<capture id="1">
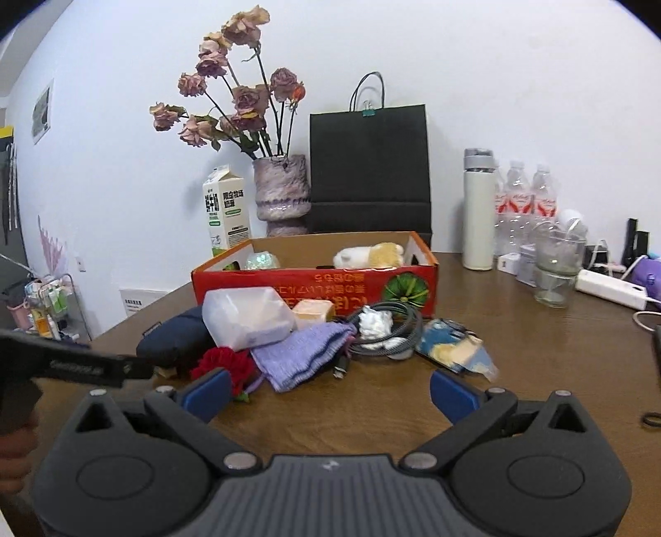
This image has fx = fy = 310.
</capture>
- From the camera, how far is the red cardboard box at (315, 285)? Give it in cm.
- 37.7 cm
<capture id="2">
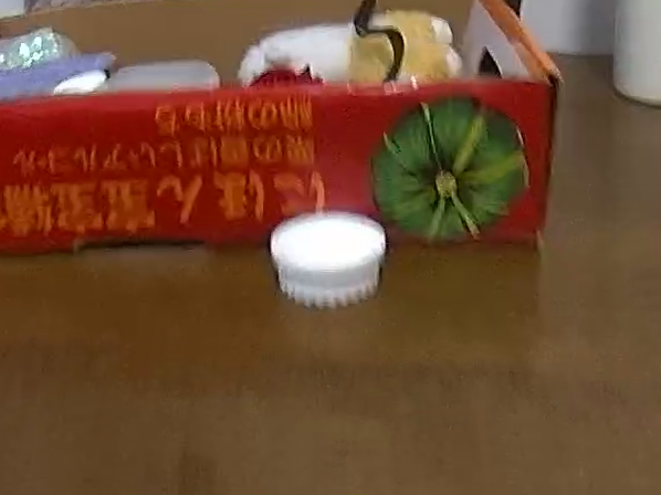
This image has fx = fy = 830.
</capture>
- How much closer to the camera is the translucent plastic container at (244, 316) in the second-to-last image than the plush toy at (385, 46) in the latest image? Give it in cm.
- 10.9 cm
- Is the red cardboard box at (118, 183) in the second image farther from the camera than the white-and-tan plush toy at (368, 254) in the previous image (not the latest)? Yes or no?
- No
